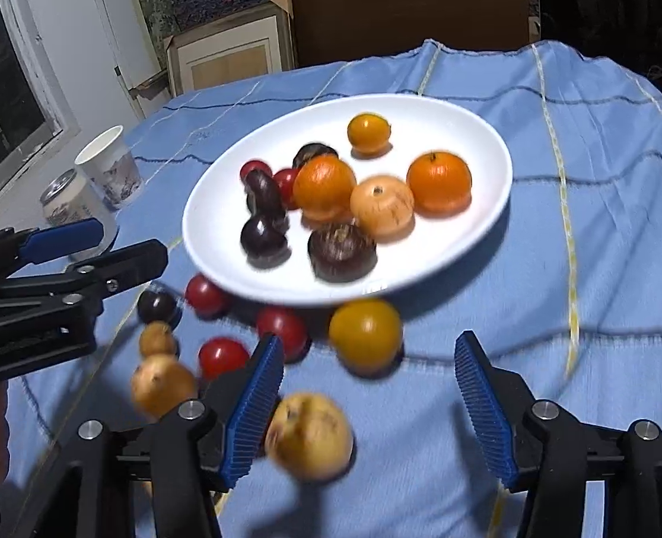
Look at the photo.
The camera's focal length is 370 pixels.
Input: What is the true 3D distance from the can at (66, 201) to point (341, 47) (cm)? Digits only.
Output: 114.4
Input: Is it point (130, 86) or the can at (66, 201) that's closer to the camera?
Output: can at (66, 201)
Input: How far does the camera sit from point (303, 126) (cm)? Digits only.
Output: 35.3
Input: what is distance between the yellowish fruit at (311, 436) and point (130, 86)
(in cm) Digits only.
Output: 165.5
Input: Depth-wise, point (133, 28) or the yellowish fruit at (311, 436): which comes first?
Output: yellowish fruit at (311, 436)
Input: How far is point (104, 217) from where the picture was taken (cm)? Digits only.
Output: 33.7
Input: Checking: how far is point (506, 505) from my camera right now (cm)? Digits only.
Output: 12.4
